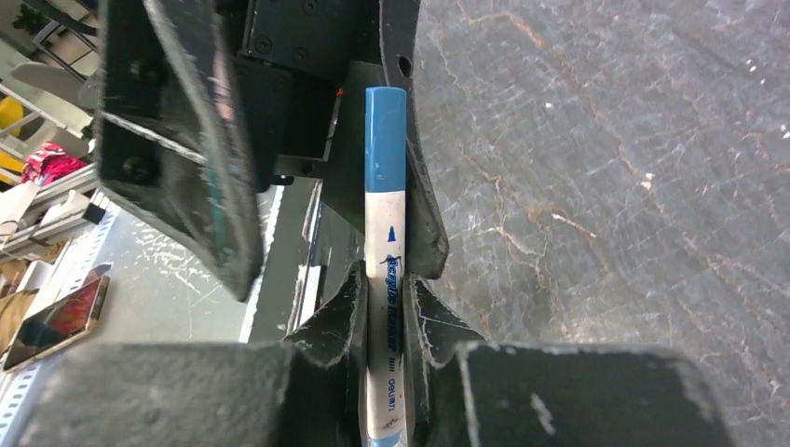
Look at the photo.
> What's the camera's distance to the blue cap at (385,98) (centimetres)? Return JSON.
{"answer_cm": 11}
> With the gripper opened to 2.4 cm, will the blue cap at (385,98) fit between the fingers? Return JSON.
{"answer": true}
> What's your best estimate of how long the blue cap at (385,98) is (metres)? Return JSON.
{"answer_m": 0.03}
